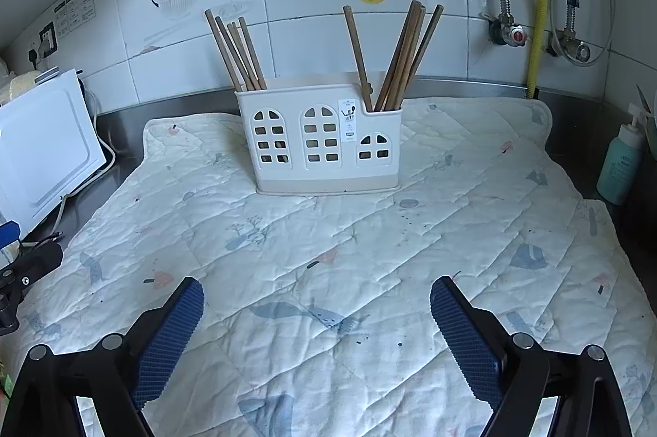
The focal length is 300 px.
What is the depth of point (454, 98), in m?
0.426
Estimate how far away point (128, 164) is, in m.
0.597
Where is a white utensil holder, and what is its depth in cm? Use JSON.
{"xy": [309, 145], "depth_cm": 35.5}
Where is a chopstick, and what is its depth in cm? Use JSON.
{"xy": [363, 75], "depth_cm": 28.1}
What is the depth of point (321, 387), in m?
0.186
